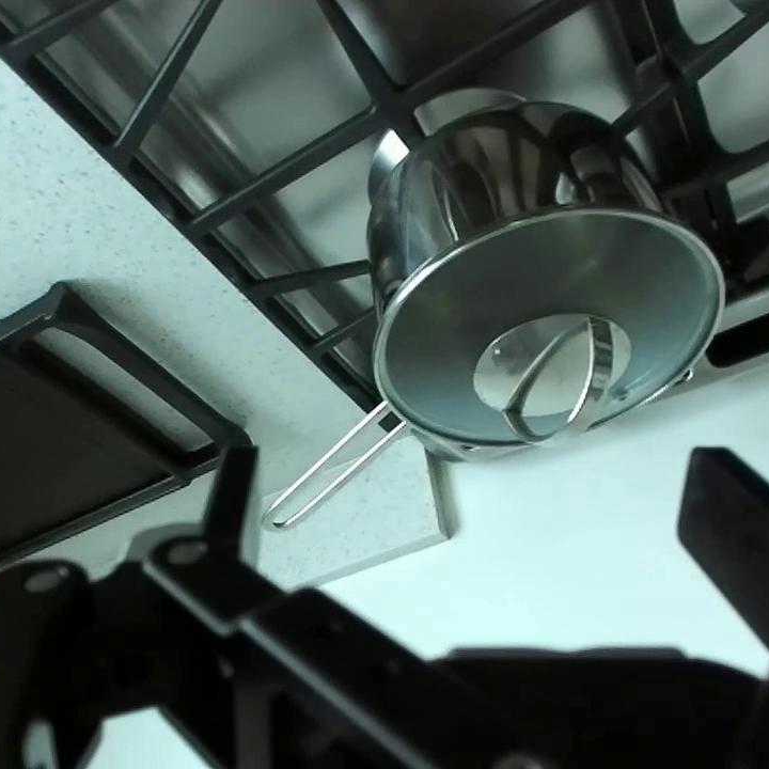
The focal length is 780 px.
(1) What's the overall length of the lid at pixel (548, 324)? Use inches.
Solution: 6.7 in
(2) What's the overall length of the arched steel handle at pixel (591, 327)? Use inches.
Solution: 2.7 in
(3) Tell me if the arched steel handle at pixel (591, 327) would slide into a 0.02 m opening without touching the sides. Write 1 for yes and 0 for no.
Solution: 0
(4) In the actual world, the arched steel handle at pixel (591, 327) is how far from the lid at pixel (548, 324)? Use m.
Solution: 0.019 m
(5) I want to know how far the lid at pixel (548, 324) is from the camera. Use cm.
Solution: 37.3 cm
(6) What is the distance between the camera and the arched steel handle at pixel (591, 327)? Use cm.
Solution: 36.6 cm
